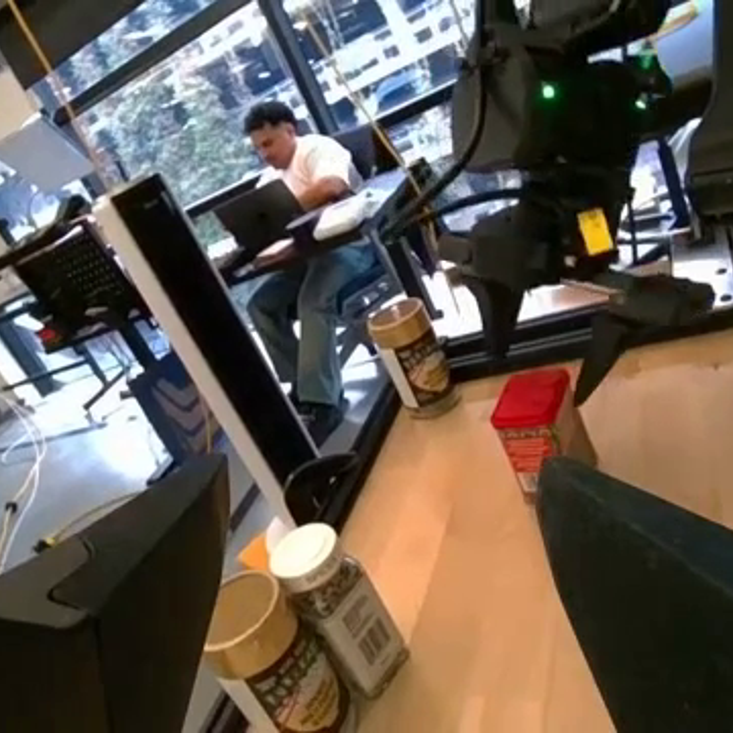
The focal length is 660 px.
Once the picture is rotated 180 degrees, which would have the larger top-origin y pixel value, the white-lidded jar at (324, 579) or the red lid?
the red lid
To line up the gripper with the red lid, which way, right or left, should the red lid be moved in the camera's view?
left
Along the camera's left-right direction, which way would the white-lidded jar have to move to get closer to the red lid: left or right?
right
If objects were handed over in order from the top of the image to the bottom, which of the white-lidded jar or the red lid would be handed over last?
the white-lidded jar
